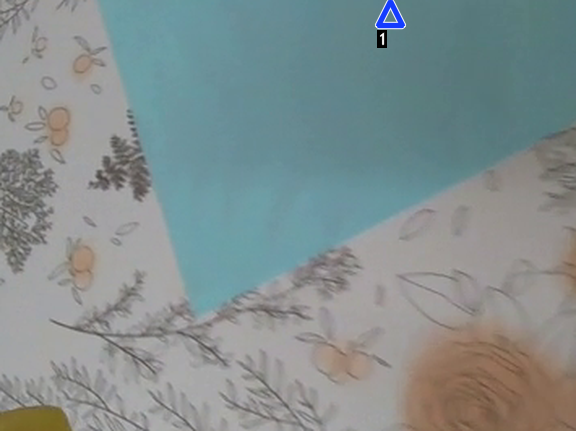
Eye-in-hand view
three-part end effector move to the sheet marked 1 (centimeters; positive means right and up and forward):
0.4, 3.5, 14.9
